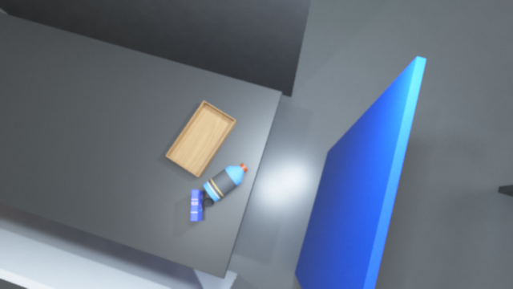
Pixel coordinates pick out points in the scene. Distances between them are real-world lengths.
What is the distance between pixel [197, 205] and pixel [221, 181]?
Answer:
About 10.7 cm
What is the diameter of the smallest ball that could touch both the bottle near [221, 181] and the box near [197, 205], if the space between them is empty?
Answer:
About 2.0 cm
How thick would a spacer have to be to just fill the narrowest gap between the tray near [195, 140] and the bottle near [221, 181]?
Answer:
About 3.2 cm
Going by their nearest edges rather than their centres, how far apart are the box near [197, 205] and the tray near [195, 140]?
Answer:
About 4.6 cm
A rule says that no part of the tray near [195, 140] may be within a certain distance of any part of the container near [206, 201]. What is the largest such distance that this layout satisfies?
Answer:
About 7.2 cm
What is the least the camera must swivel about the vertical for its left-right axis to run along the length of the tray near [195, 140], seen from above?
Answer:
About 58 degrees
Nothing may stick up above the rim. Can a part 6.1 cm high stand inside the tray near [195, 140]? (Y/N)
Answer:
N
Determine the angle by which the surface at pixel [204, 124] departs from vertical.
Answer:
About 90 degrees
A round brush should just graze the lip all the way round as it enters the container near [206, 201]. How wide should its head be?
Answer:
About 2.9 cm
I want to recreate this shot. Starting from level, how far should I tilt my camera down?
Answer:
About 78 degrees
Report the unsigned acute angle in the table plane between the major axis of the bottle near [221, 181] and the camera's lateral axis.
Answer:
About 37 degrees
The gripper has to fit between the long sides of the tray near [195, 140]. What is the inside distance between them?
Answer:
About 12.8 cm
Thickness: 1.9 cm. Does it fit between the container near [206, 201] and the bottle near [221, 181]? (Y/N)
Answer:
N
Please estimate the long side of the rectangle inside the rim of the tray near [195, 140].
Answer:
About 22.4 cm
